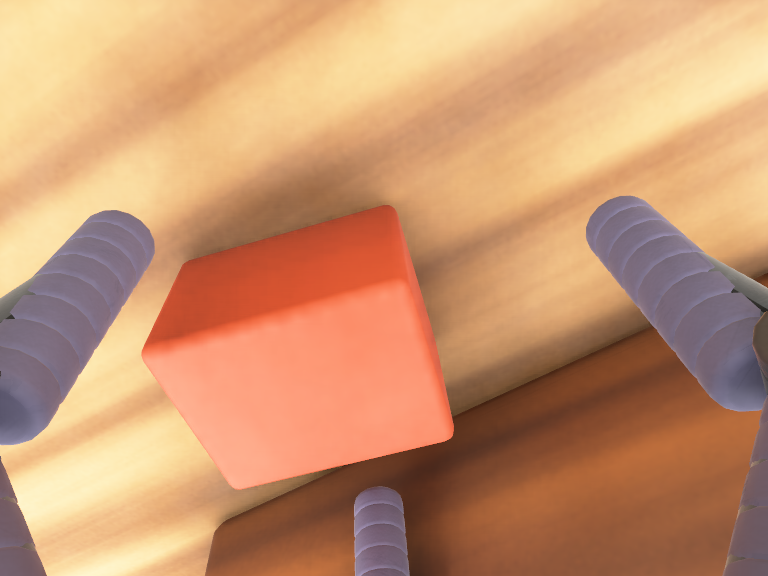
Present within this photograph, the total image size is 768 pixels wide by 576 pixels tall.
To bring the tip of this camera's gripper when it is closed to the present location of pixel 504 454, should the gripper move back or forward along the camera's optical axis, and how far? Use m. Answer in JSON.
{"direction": "forward", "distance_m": 0.035}

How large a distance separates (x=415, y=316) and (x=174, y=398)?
0.187 feet

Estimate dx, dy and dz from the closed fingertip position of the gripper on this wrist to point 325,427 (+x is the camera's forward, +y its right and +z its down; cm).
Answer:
(0.2, -1.2, 2.1)

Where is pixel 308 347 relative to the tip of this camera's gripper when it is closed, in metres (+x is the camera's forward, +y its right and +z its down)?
(-0.011, -0.014, 0.000)

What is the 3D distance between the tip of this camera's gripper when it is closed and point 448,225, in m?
0.040

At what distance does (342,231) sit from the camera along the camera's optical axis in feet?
0.447

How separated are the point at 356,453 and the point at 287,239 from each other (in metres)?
0.056

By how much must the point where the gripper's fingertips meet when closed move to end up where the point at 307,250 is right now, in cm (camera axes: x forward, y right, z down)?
(0.4, -1.6, -2.1)

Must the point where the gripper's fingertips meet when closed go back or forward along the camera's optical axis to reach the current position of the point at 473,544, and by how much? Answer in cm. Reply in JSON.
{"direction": "forward", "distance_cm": 1.9}

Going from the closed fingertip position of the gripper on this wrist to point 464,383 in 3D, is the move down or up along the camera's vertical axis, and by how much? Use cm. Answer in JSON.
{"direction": "down", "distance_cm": 1.9}

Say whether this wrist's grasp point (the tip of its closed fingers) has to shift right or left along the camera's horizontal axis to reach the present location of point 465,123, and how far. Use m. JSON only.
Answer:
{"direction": "right", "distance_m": 0.022}

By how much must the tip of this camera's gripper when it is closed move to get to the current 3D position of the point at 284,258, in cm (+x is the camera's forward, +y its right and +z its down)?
(0.4, -2.2, -1.9)

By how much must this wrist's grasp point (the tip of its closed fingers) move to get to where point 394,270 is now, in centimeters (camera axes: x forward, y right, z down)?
(-1.4, 0.4, -1.6)

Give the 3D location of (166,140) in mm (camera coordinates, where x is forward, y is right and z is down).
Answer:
(132, -52, -35)

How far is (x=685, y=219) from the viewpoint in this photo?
15.2 cm

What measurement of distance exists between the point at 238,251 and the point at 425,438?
0.219ft

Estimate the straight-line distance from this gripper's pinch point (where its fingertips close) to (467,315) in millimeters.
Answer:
46

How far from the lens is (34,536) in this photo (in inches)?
8.34

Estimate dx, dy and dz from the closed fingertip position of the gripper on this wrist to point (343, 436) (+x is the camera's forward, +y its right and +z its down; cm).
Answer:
(0.4, -0.8, 2.4)

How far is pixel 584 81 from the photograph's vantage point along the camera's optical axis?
5.13 inches
